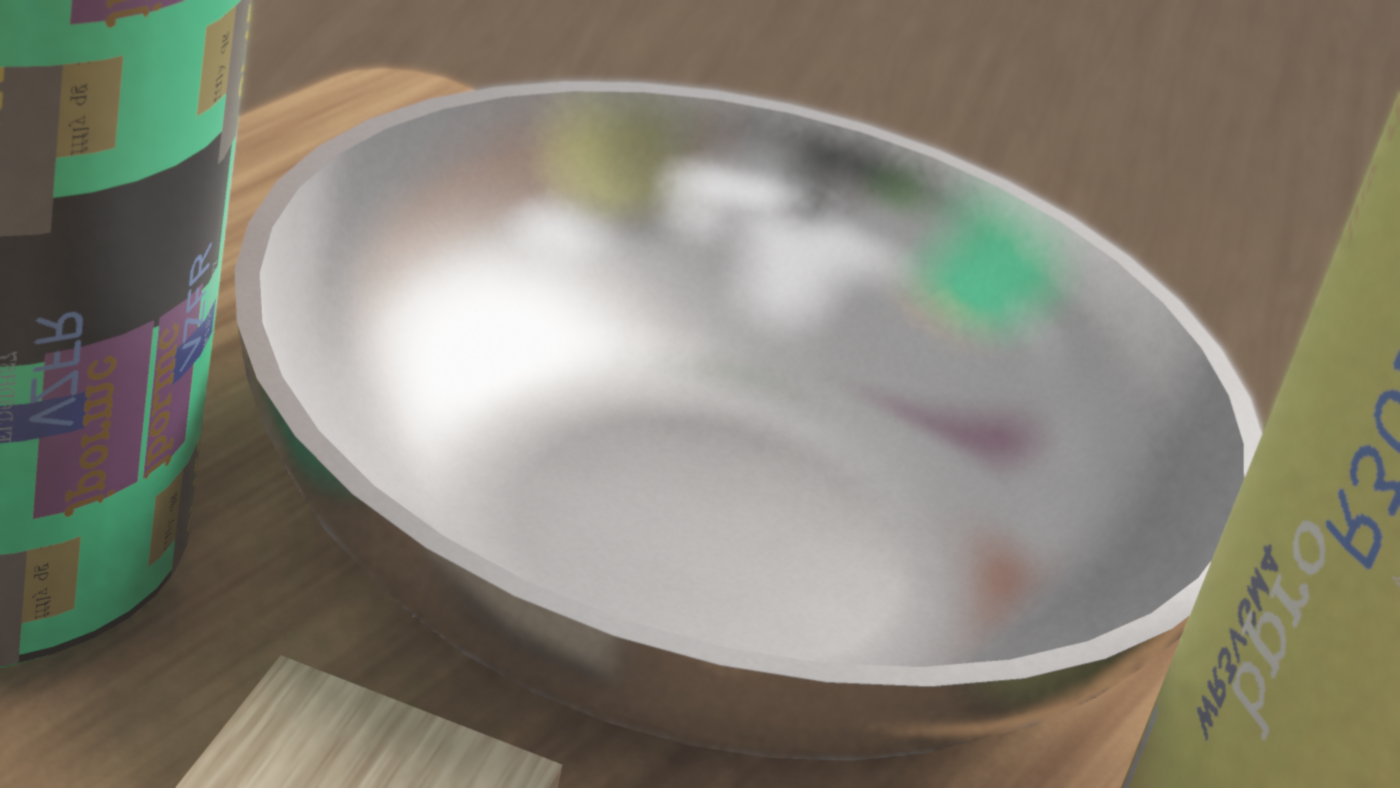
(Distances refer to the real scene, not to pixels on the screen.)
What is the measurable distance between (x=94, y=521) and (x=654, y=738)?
7.2 cm

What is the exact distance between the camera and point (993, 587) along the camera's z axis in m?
0.336

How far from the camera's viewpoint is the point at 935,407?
362mm

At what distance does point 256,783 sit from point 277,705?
0.040 feet

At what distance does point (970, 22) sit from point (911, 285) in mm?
1978

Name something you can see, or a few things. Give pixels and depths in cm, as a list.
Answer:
- bowl (738, 415): 36.0 cm

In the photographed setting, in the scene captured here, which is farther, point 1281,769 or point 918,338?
point 918,338

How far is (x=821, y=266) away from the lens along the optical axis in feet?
1.223

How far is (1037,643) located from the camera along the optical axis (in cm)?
32.1

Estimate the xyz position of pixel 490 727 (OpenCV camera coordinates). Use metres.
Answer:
(-0.025, 0.039, 0.302)

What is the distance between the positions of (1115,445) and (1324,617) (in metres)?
0.105

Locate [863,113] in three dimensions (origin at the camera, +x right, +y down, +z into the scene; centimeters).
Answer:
(13.5, -23.2, 211.6)

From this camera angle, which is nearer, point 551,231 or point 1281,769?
point 1281,769

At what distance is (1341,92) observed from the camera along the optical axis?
7.711 ft

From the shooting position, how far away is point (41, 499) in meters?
0.275

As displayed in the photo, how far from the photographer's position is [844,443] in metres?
0.360

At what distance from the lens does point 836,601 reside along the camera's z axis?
330 millimetres

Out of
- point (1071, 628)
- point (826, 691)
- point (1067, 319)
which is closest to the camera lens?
point (826, 691)
